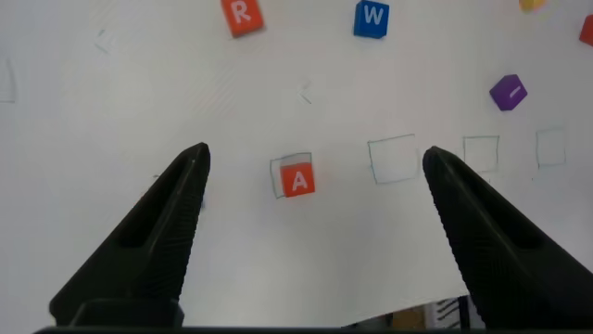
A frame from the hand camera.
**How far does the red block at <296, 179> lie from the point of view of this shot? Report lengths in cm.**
29.3 cm

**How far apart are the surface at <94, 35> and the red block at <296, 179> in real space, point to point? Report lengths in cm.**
21.6 cm

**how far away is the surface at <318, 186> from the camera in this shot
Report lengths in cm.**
31.5 cm

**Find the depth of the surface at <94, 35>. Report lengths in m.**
0.251 m

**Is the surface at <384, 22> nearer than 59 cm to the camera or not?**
yes

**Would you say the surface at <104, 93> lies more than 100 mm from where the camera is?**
yes

